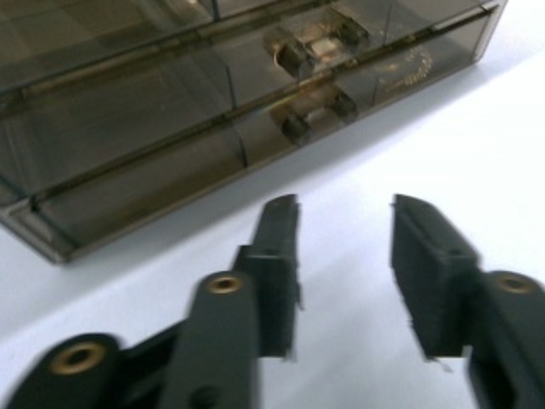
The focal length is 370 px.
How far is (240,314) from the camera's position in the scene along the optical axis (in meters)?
0.063

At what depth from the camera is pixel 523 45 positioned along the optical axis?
0.214 m

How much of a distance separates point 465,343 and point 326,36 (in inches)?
4.29

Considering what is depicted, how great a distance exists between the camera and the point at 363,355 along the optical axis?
0.124 m

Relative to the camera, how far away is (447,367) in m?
0.120

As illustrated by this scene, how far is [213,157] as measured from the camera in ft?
0.493

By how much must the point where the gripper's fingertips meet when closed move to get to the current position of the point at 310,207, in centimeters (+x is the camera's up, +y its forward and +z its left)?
(0.6, 4.6, 0.4)

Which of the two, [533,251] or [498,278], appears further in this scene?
[533,251]

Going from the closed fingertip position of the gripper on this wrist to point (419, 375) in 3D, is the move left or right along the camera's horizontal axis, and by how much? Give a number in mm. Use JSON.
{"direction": "right", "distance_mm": 29}

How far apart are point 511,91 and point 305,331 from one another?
17.2 cm

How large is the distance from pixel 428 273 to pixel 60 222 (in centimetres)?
12.1

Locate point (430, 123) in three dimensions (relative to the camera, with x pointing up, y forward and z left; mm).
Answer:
(41, 181, -80)

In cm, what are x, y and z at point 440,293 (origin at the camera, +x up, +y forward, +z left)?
(-1.8, 7.0, -3.3)

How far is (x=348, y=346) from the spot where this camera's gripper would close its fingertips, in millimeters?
45

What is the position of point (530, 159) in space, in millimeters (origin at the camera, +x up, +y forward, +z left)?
(22, 165, -124)

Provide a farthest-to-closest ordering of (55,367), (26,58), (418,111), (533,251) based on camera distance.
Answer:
(418,111) → (533,251) → (26,58) → (55,367)

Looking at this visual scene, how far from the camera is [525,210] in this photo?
0.150 m

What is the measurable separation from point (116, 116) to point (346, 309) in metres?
0.100

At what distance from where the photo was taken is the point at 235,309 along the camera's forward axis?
0.065m

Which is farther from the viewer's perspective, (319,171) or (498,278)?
(319,171)

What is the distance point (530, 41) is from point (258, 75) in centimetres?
19.3

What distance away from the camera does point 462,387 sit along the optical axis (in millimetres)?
116

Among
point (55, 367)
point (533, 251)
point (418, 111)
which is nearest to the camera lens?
point (55, 367)

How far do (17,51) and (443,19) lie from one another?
0.537ft

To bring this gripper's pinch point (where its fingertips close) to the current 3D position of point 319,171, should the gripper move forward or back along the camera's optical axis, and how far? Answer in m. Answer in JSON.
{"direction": "forward", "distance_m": 0.056}

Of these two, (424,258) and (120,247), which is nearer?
(424,258)

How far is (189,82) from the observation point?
0.120 metres
